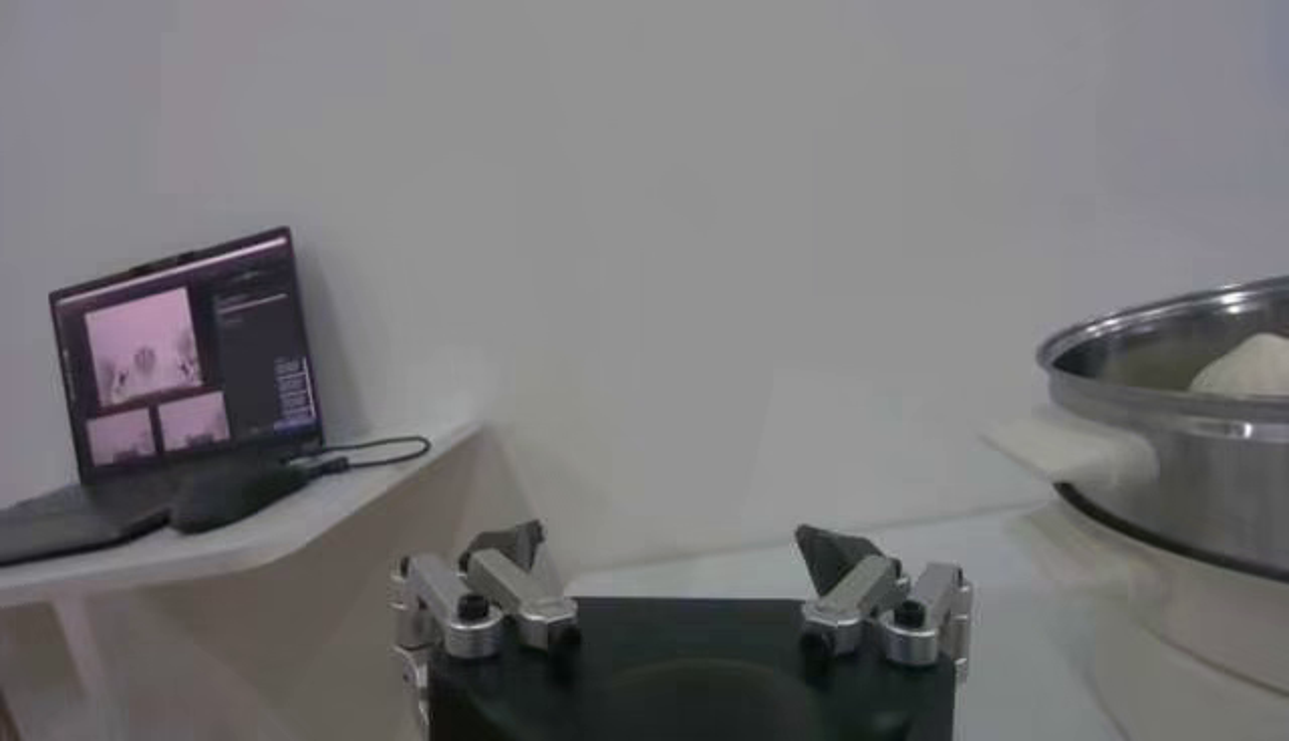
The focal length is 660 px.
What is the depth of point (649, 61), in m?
0.68
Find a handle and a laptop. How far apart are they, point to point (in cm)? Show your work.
Handle: at (1076, 452), depth ≈ 30.2 cm
Laptop: at (186, 363), depth ≈ 79.8 cm
Difference in the image plane ≈ 76.0 cm
Depth difference = 79.8 - 30.2 = 49.6 cm
Straight-line distance = sqrt(difference in the image plane^2 + depth difference^2) = sqrt(76.0^2 + 49.6^2) = 90.8 cm
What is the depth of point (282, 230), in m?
0.77
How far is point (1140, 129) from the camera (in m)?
0.61
